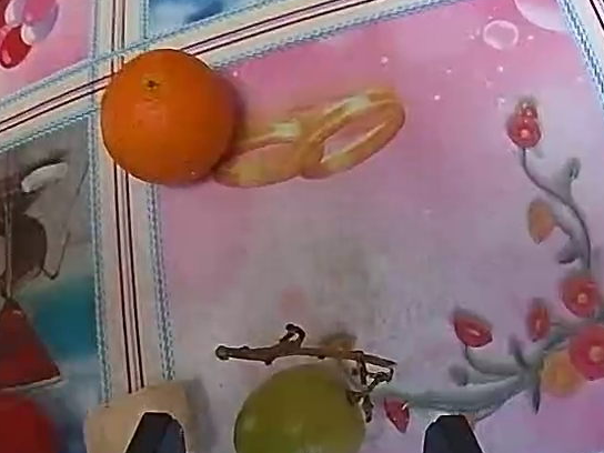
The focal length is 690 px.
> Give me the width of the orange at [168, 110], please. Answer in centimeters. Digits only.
3.6
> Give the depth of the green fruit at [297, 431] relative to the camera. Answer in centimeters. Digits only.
13.6
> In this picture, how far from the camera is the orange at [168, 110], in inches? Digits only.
6.5
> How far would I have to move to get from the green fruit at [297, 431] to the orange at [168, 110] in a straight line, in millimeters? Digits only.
83
